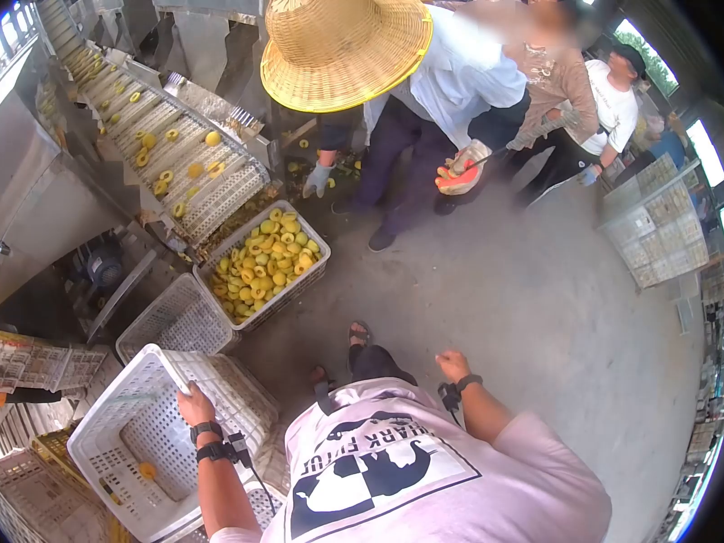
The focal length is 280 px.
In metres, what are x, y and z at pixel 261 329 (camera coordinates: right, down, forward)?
(-0.516, 0.300, 1.347)

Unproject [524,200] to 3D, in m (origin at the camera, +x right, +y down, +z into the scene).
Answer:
(1.137, -0.492, 1.649)

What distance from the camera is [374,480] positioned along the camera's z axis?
0.692 ft

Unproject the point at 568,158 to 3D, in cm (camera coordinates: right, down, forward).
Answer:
(127.3, -68.6, 123.8)

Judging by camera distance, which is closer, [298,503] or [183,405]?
[298,503]

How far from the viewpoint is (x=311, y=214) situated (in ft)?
5.010

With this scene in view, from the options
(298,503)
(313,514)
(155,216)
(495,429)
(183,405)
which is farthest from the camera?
(155,216)

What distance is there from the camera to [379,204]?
154.6cm

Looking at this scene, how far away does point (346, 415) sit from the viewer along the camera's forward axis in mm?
371

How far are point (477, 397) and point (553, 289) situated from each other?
175.4 cm

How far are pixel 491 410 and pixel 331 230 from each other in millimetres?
1281

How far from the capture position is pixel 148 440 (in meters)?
0.591

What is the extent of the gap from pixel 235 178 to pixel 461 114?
815mm

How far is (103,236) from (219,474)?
102.4 cm

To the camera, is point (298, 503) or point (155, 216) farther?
point (155, 216)

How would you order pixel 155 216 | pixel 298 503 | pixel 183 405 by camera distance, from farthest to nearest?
pixel 155 216
pixel 183 405
pixel 298 503

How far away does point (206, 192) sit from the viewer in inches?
34.27

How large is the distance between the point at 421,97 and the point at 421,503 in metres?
0.737

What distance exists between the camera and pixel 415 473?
0.202m

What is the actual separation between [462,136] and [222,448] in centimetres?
96.0

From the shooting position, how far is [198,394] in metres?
0.438

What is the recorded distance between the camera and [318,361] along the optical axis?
1380 millimetres

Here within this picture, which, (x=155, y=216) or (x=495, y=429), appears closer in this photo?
(x=495, y=429)
